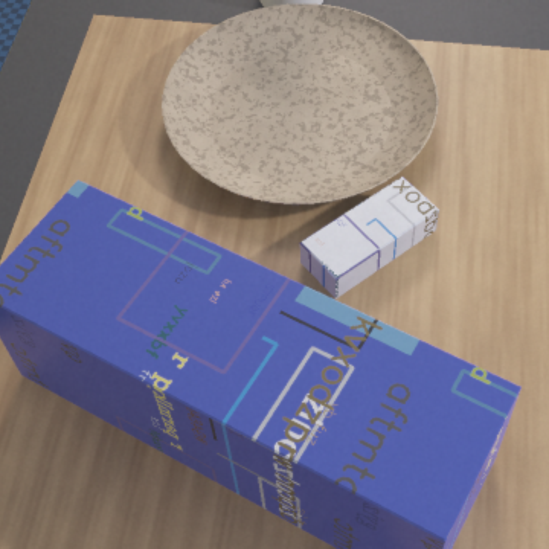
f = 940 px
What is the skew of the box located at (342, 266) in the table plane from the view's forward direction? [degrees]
57

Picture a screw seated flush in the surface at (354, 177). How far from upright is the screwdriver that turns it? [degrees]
21

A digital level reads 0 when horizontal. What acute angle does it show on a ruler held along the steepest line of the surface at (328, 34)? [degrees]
24

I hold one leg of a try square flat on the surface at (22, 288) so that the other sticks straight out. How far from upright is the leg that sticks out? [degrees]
0

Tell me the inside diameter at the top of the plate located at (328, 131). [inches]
6.2

